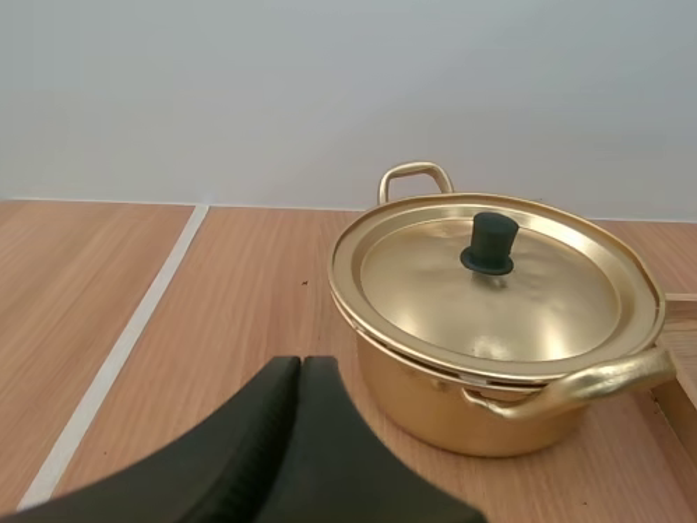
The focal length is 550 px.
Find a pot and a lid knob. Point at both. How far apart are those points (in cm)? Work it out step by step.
Pot: pixel (499, 312), depth ~ 25.3 cm
Lid knob: pixel (486, 256), depth ~ 27.5 cm
Gap in the image plane ~ 2.6 cm
Depth gap = 27.5 - 25.3 = 2.2 cm
Distance = sqrt(gap in the image plane**2 + depth gap**2) = sqrt(2.6**2 + 2.2**2) = 3.4 cm
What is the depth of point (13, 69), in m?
0.437
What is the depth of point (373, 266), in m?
0.295
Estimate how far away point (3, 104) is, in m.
0.453
